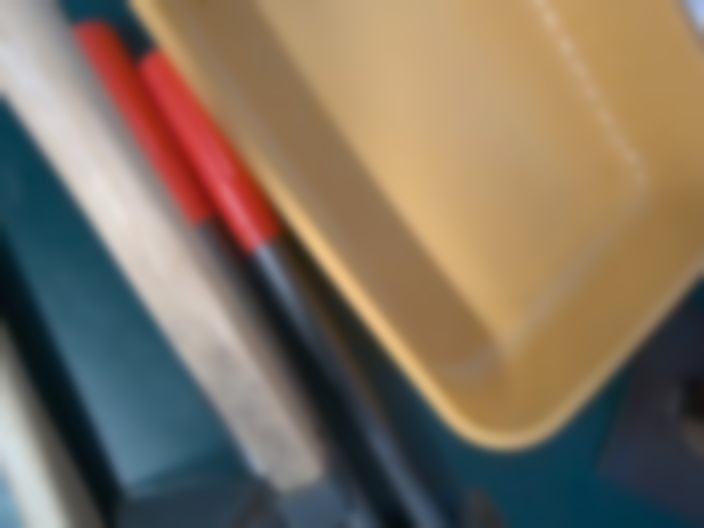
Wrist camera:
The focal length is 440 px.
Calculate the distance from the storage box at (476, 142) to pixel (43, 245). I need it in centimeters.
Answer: ~27.0 cm.
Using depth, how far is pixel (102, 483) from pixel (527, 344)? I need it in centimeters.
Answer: ~27.2 cm.
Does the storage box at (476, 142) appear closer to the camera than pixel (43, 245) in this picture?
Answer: No.
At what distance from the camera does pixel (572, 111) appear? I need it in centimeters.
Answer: ~31.9 cm.
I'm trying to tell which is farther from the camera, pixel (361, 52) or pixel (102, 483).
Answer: Pixel (361, 52).
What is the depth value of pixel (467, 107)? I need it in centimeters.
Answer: ~30.2 cm.
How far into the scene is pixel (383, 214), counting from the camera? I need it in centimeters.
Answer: ~28.4 cm.
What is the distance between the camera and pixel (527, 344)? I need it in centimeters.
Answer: ~29.5 cm.
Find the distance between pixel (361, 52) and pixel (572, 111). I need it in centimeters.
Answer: ~15.8 cm.
